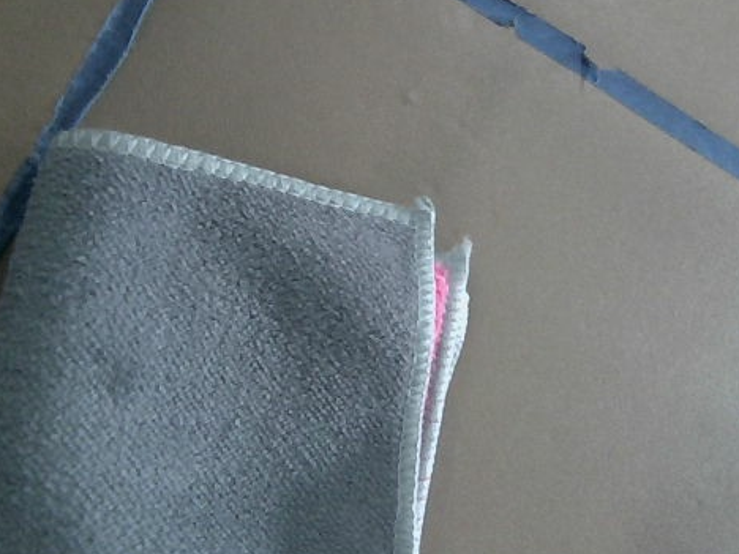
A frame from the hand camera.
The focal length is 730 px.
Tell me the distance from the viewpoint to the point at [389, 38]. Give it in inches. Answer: 8.9
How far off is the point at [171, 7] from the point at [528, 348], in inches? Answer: 5.8
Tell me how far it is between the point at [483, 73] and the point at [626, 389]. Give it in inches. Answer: 4.5
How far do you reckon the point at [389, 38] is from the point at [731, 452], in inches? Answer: 7.2
